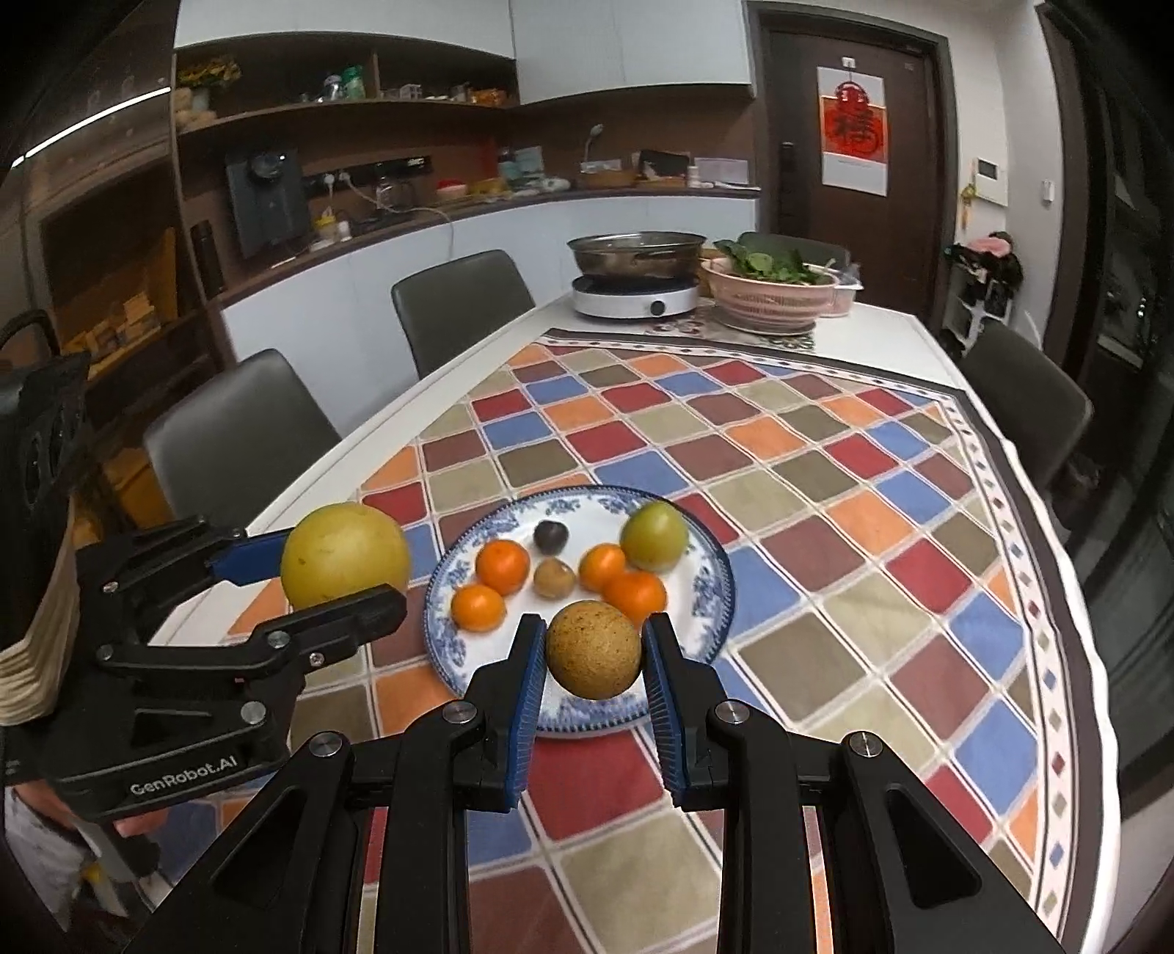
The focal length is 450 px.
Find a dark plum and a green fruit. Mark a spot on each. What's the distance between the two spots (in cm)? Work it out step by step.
Dark plum: pixel (549, 536), depth ≈ 34.0 cm
Green fruit: pixel (654, 536), depth ≈ 30.2 cm
Difference across the image ≈ 7.4 cm
Depth difference = 34.0 − 30.2 = 3.8 cm
Distance = √(difference across the image² + depth difference²) = √(7.4² + 3.8²) = 8.3 cm
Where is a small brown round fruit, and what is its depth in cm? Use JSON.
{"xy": [593, 650], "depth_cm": 10.3}
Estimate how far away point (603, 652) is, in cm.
10.3
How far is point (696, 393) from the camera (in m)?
0.542
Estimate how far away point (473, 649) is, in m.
0.280
